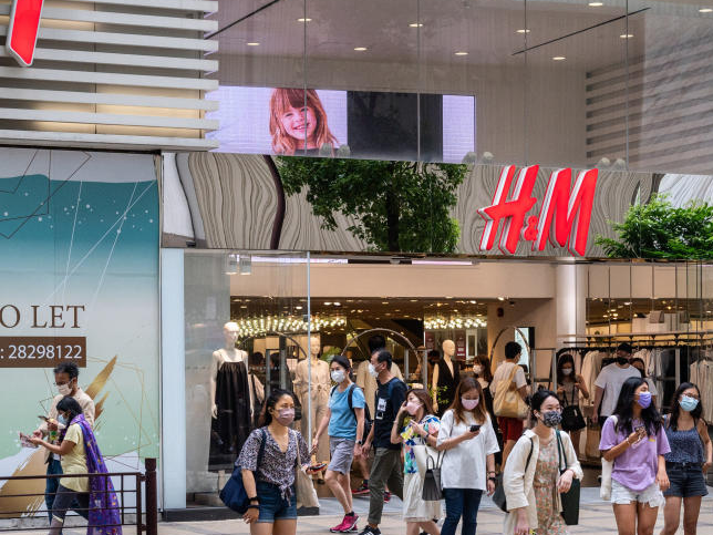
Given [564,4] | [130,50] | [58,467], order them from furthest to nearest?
[564,4], [130,50], [58,467]

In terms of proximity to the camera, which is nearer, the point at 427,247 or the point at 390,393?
the point at 390,393

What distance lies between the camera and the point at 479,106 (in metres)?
18.4

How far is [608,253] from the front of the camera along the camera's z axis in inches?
733

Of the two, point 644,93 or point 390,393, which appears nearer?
point 390,393

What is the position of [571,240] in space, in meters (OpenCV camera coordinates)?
(2.62, -0.32, 18.35)

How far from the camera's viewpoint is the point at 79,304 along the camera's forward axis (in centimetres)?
1571

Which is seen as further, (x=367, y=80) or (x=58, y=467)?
(x=367, y=80)

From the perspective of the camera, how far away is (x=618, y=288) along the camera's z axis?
19339 millimetres

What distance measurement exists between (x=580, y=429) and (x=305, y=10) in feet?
21.5

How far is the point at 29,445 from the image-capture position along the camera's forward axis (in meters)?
14.0

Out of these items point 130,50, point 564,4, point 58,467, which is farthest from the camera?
point 564,4

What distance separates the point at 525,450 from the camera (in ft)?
33.2

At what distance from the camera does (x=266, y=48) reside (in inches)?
681

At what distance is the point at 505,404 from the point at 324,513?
2363 mm

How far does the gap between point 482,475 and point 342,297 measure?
7469mm

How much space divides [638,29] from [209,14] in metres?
6.03

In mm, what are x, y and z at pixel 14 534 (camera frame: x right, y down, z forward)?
(-3397, 2653, 14985)

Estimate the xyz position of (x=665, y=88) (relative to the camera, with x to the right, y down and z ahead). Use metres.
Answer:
(4.04, -2.34, 19.64)

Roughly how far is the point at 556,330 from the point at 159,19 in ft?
26.0

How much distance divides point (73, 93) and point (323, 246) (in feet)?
10.6

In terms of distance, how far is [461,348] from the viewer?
74.0 feet

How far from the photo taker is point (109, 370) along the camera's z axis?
1580 centimetres
